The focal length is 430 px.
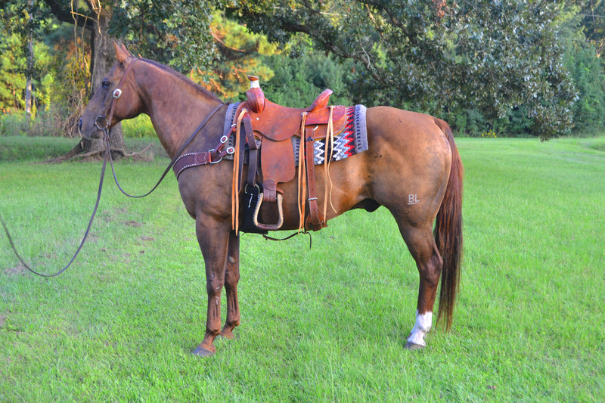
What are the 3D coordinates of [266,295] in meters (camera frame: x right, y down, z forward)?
(-0.35, 0.92, 4.24)

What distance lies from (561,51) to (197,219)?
1095 centimetres

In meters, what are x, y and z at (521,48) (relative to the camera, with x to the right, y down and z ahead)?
(4.86, -3.41, 9.59)

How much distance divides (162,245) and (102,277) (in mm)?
1176

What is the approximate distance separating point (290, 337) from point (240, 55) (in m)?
15.8

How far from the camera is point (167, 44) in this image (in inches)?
401

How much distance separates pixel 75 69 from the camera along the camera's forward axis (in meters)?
11.4

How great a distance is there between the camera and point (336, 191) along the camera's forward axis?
321 cm

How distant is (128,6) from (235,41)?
9657mm

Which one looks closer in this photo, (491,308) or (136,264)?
(491,308)

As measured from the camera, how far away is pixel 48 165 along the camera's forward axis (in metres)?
12.2

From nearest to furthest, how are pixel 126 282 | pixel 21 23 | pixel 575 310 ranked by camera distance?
pixel 575 310 < pixel 126 282 < pixel 21 23

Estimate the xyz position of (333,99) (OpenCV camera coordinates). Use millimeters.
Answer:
(1604, -5218, 22062)

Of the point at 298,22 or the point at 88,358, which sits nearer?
the point at 88,358

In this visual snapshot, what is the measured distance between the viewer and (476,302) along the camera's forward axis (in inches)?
155

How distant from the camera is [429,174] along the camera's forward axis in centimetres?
314

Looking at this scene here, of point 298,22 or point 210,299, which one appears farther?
point 298,22

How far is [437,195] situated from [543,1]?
33.1 ft

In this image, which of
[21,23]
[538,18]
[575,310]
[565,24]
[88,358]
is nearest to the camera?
[88,358]

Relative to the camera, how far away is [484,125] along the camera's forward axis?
33844 millimetres

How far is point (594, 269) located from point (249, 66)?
15.2 m

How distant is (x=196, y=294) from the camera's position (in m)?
4.25

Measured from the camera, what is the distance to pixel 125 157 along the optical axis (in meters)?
13.4
